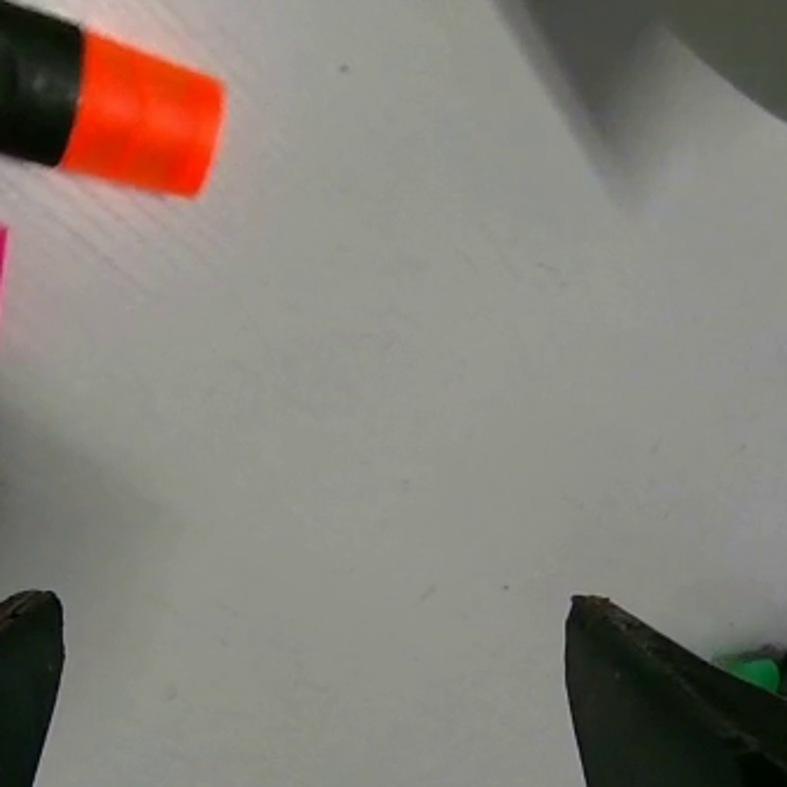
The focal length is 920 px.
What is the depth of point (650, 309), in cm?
33.7
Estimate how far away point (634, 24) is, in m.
0.276
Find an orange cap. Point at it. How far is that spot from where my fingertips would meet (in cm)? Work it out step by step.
Where the fingertips would meet: at (308, 614), depth ≈ 14.9 cm
Orange cap: at (150, 115), depth ≈ 18.6 cm
Forward = object depth − fingertip depth = 18.6 − 14.9 = 3.7 cm
Right of the fingertips ≈ -3.4 cm
Down from the fingertips ≈ -9.7 cm
Distance = √(forward² + right² + down²) = √(3.7² + (-3.4)² + (-9.7)²) = 10.9 cm
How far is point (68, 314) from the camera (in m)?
0.209
